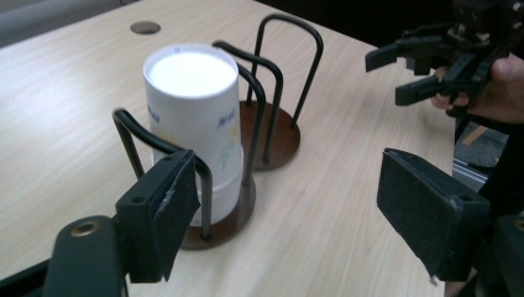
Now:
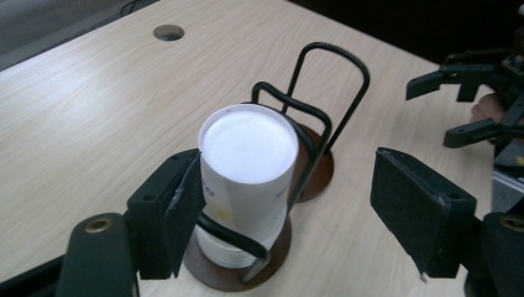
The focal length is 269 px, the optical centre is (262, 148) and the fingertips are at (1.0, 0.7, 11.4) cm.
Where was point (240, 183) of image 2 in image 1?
[179, 99]
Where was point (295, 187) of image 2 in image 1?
[254, 143]
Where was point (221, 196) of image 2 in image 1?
[166, 119]
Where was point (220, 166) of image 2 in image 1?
[162, 87]
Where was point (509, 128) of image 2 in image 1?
[451, 83]
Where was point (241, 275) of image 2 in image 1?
[201, 231]
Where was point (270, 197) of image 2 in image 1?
[212, 120]
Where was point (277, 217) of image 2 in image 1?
[227, 154]
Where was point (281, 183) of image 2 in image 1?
[223, 104]
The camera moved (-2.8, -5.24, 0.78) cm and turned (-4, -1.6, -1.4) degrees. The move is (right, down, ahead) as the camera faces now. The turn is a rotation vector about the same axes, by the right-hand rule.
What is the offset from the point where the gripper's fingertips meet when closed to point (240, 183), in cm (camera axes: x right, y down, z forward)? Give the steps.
In image 1: (179, 99)
Lens distortion: small
Without the rotation = (179, 99) rotated by (4, 1.6, 1.4) degrees = (187, 78)
Shift in y = 78 − 183 = -105 px
Pixels from centre = 78 − 148 = -70 px
Depth = (focal length × move down − pixels from centre × move ahead) / shift = (269 × (-5.24) − (-70) × 0.78) / (-105) = (-1409.56 − (-54.6)) / (-105) = -1354.96 / (-105) = 12.9 cm
Right of the camera = (x − centre x) × depth / focal length = (240 − 262) × 12.9 / 269 = -1.1 cm
Down from the camera = (y − centre y) × depth / focal length = (183 − 148) × 12.9 / 269 = 1.7 cm
Offset = (right, down, depth) − fingertips = (-1.1, 1.7, 12.9) − (1.0, 0.7, 11.4) = (-2.1, 1.0, 1.5) cm
Between the fingers? maybe
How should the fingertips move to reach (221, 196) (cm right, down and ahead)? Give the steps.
In image 1: (166, 119)
Lens distortion: small
Without the rotation = (166, 119) rotated by (4, 1.6, 1.4) degrees = (174, 98)
Shift in y = 98 − 196 = -98 px
Pixels from centre = 98 − 148 = -50 px
Depth = (focal length × move down − pixels from centre × move ahead) / shift = (269 × (-5.24) − (-50) × 0.78) / (-98) = (-1409.56 − (-39)) / (-98) = -1370.56 / (-98) = 14.0 cm
Right of the camera = (x − centre x) × depth / focal length = (221 − 262) × 14.0 / 269 = -2.1 cm
Down from the camera = (y − centre y) × depth / focal length = (196 − 148) × 14.0 / 269 = 2.5 cm
Offset = (right, down, depth) − fingertips = (-2.1, 2.5, 14.0) − (1.0, 0.7, 11.4) = (-3.1, 1.8, 2.6) cm
Between the fingers? no
